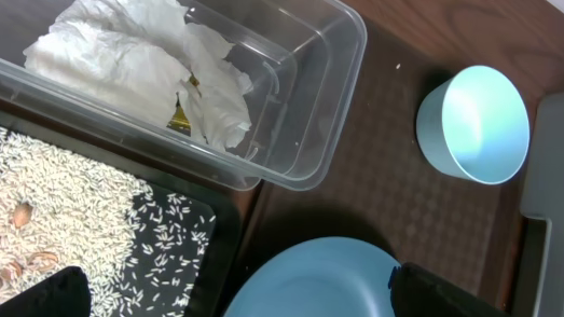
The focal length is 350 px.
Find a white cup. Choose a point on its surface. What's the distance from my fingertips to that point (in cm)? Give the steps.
Where the fingertips would meet: pixel (233, 284), depth ≈ 9.5 cm
White cup: pixel (473, 125), depth ≈ 39.1 cm
Forward = object depth − fingertip depth = 39.1 − 9.5 = 29.6 cm
Right of the fingertips ≈ 26.7 cm
Down from the fingertips ≈ -7.3 cm
Straight-line distance = √(forward² + right² + down²) = √(29.6² + 26.7² + (-7.3)²) = 40.5 cm
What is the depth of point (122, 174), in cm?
27.8
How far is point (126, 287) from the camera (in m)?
0.274
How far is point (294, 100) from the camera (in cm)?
31.1
